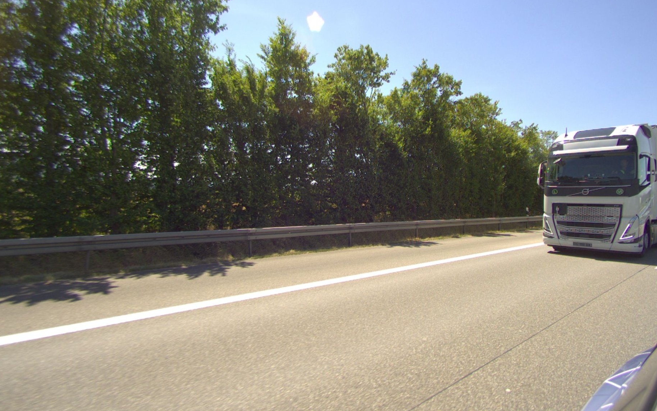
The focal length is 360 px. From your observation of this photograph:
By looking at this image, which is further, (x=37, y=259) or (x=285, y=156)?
(x=285, y=156)

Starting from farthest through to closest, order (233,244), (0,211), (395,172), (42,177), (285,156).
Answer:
(395,172) → (285,156) → (233,244) → (42,177) → (0,211)

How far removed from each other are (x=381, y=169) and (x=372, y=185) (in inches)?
42.6

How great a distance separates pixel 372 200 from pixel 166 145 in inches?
372

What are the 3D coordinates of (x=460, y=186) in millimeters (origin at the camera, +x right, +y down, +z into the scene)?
(8428, -1168, 22729)

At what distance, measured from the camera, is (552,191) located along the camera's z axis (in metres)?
11.4

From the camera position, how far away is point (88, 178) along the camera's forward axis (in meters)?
10.6

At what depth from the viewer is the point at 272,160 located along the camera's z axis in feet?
44.4

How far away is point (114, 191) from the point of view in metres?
10.6

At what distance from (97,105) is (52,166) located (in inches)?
80.7

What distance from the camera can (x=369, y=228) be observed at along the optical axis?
1341 cm

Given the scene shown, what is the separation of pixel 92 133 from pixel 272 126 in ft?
20.0

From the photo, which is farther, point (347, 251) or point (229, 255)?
point (347, 251)

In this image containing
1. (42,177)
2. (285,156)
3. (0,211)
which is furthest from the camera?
(285,156)

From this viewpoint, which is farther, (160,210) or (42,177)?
(160,210)

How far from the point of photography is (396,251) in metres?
11.0

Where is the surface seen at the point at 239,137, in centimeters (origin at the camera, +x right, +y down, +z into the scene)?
(-319, -236, 1287)

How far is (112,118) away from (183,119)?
6.49 feet

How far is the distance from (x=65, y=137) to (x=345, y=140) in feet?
33.4

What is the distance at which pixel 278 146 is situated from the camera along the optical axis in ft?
47.5

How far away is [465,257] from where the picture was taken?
9.75 metres

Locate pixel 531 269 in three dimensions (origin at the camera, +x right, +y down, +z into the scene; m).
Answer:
(4.59, 1.39, 8.08)

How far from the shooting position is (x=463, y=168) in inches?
889
